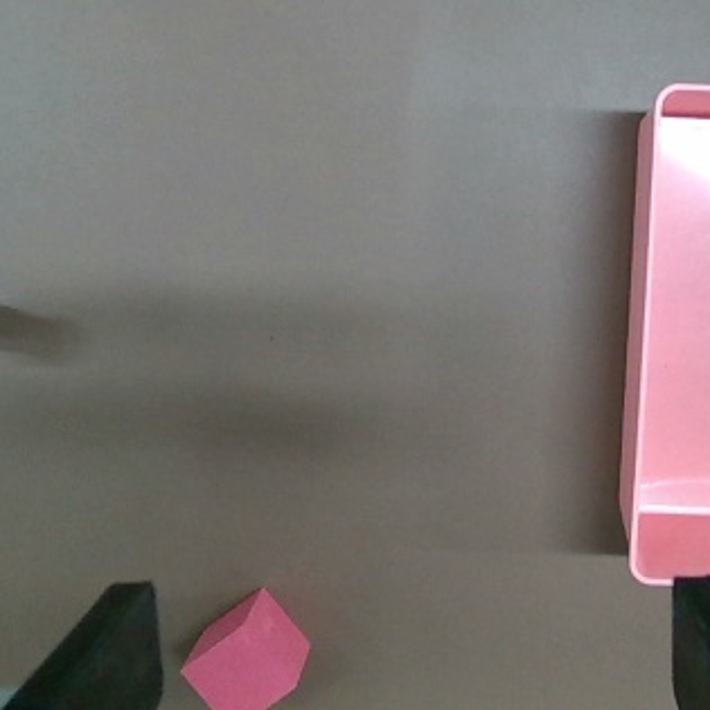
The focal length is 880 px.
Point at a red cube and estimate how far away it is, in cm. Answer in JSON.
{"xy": [244, 657], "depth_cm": 60.5}
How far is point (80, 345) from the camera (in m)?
0.650
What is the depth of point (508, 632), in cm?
67.4
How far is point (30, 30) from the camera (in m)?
0.626
